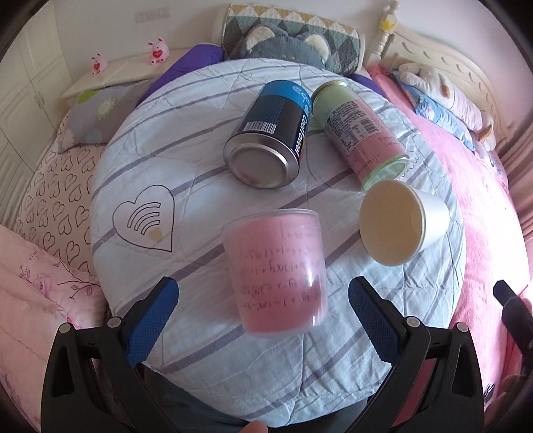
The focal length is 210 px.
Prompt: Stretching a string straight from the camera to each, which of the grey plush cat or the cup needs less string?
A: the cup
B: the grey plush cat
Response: A: the cup

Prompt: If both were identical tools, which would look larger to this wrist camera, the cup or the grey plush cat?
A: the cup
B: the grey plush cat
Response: A: the cup

